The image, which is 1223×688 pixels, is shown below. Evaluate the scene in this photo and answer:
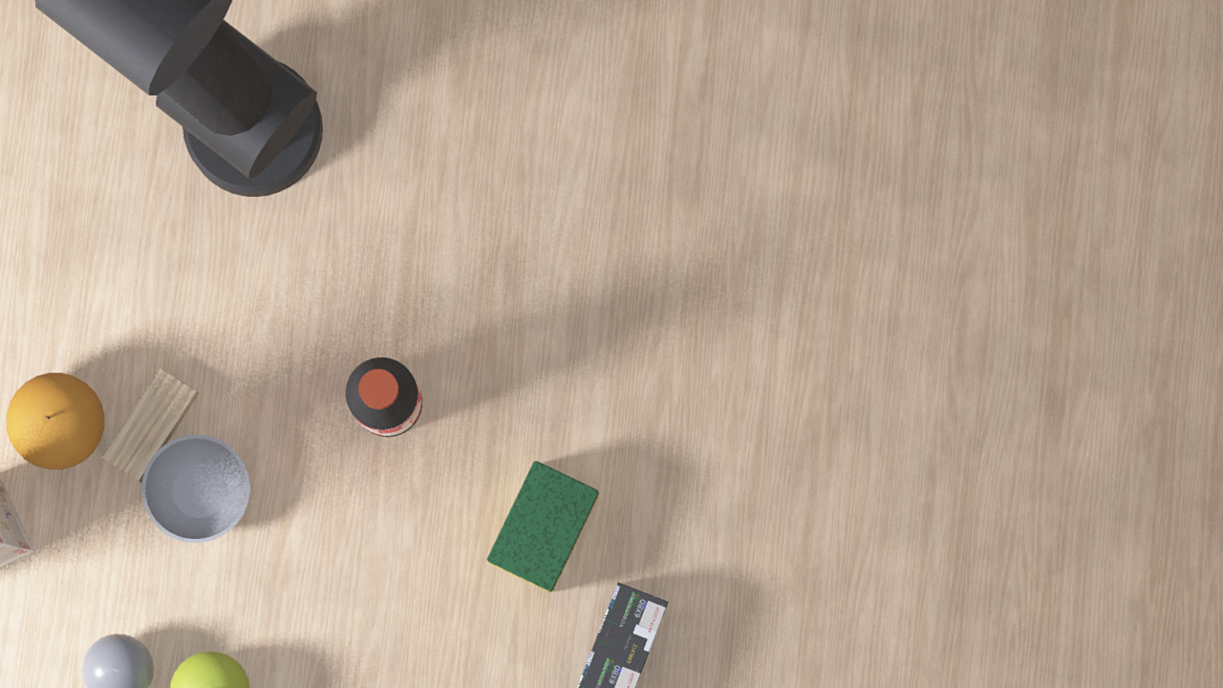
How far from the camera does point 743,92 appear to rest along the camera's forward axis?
2768 mm

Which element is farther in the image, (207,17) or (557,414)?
(557,414)

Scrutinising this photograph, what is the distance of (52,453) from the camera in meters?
2.673

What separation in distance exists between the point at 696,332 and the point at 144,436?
1.475ft

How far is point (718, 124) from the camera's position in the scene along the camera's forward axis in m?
2.766

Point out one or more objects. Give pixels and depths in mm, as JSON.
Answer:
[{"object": "ball", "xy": [118, 663], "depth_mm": 2663}, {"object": "block", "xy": [150, 424], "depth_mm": 2718}]

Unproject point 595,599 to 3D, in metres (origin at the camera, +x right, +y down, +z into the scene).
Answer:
(-0.013, 0.205, 2.727)

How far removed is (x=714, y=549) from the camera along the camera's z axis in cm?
273.1

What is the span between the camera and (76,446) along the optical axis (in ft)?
8.781

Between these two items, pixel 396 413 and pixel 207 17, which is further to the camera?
pixel 396 413

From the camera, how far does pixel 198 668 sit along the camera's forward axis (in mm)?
2666

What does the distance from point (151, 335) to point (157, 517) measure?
0.491 feet

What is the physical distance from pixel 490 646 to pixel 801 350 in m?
0.345

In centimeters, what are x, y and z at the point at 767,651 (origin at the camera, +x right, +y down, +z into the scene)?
(12.5, 24.6, 272.4)

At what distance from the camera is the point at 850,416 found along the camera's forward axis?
8.999 feet

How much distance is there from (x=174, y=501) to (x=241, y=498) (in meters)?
0.056

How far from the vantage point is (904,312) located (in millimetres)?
2752
